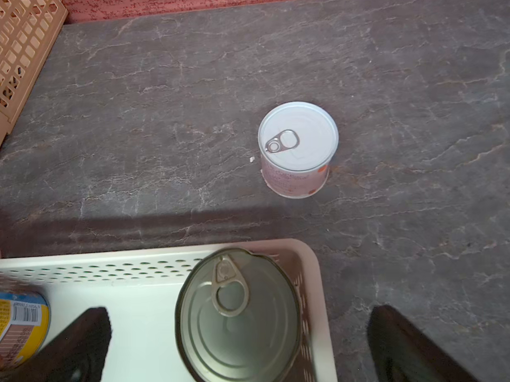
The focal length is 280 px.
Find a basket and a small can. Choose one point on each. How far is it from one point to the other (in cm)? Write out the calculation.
Basket: at (132, 282), depth ≈ 28.0 cm
Small can: at (299, 133), depth ≈ 27.2 cm
Offset in the image plane ≈ 21.5 cm
Depth offset = 28.0 - 27.2 = 0.8 cm
Total distance = sqrt(offset in the image plane^2 + depth offset^2) = sqrt(21.5^2 + 0.8^2) = 21.5 cm
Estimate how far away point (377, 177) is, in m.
0.303
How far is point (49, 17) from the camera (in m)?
0.497
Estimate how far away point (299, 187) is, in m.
0.282
